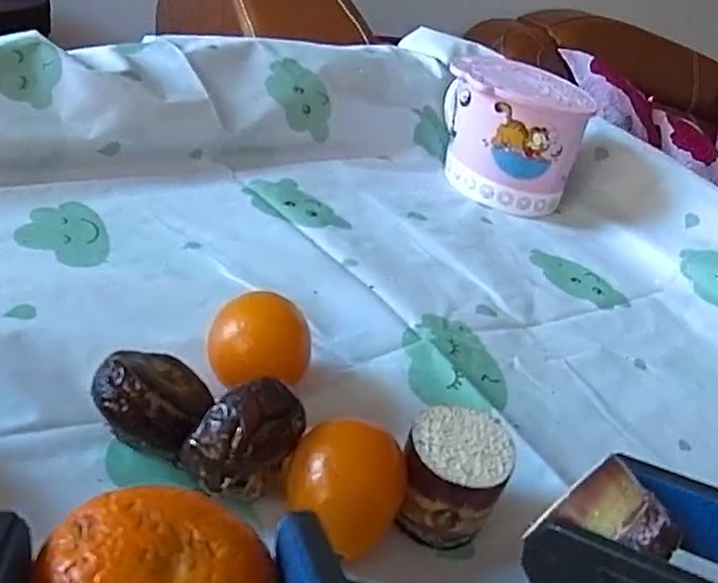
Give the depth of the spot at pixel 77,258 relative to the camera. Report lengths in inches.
In this image, the depth of the spot at pixel 77,258 is roughly 11.0 in.

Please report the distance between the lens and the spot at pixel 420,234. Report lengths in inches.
The spot at pixel 420,234 appears at a camera distance of 14.8 in.

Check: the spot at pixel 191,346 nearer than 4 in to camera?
No.

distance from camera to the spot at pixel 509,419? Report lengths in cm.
The distance between the lens and the spot at pixel 509,419 is 25.1 cm.

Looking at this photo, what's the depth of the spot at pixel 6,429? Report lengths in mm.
Seen from the camera, the spot at pixel 6,429 lies at a depth of 184 mm.

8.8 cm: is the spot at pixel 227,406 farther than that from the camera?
Yes.

